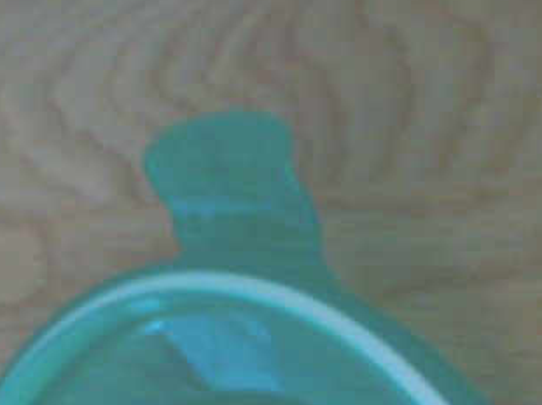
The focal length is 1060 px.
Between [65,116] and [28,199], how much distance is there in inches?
0.95

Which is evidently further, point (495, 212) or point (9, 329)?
point (9, 329)

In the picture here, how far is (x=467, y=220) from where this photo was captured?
181 millimetres

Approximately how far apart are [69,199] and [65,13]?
46 mm

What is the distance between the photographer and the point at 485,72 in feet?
0.597

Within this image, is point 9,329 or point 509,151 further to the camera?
point 9,329

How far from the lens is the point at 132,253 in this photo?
0.770 ft

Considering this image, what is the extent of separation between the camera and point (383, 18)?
0.196 metres

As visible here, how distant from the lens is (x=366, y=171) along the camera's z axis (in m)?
0.195

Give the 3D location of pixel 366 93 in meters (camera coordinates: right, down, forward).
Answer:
(0.017, -0.020, 0.197)

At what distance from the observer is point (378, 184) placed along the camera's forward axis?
193 mm

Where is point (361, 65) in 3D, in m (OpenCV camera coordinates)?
(0.016, -0.025, 0.199)

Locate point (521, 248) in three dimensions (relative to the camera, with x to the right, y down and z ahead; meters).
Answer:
(0.040, 0.008, 0.175)

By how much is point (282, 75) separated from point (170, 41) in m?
0.034

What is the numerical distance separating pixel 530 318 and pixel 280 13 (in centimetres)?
7.9

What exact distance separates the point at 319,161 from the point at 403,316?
3.5 centimetres

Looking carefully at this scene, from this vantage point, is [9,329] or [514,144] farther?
[9,329]

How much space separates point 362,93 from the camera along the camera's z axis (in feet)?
0.648

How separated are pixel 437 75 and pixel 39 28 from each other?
0.117m

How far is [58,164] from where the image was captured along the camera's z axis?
255 mm

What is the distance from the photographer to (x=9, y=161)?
10.55 inches
